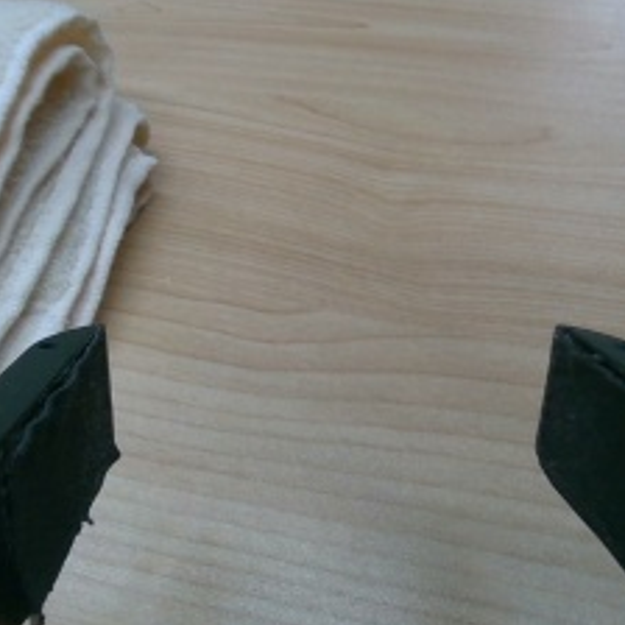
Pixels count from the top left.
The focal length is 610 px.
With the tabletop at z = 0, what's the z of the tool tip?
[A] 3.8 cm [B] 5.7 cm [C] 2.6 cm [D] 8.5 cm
A
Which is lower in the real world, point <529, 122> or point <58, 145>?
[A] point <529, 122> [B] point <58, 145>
A
